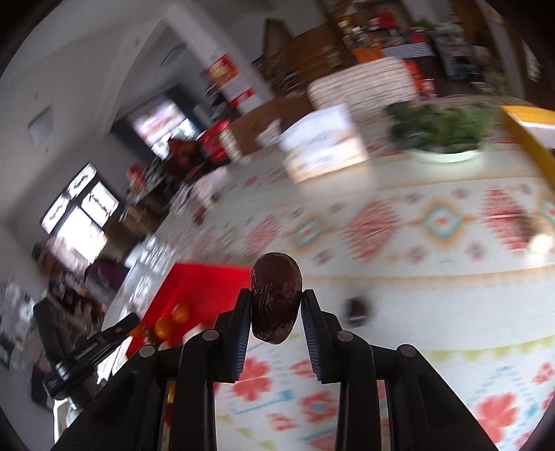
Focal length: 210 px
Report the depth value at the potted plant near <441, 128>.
8.1 in

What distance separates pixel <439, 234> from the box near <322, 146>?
9.5 in

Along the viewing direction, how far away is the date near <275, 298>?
4.2 in

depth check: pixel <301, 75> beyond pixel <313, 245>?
Yes

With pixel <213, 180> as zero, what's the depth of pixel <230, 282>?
-19.4 in

